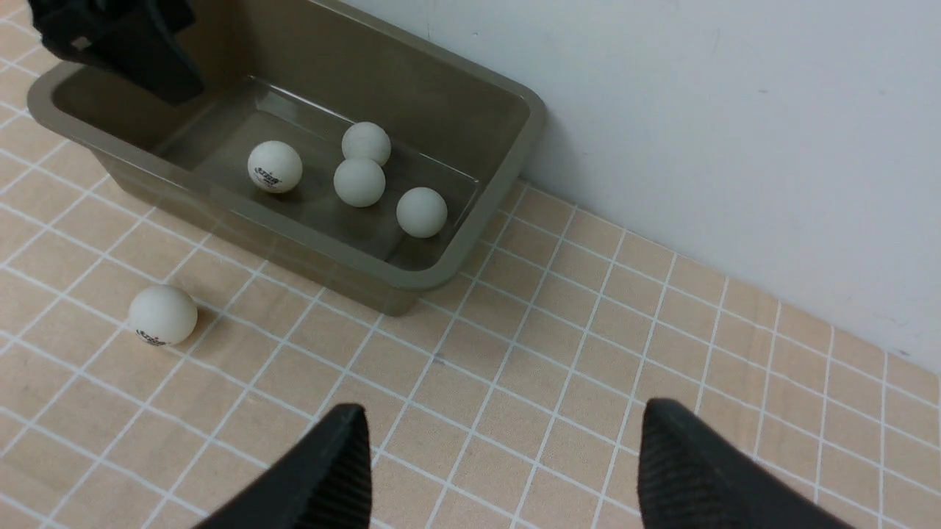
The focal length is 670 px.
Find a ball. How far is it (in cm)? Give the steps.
Location: (276, 166)
Edge pixels: (248, 167), (302, 167)
Span in the image = 302 - 248 = 54 px
Actual span ≈ 4.1 cm
Distance = focal length × actual span / span in the image = 670 × 4.1 / 54 = 50.9 cm
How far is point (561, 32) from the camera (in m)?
0.502
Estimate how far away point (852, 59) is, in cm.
42.9
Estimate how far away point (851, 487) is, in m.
0.483
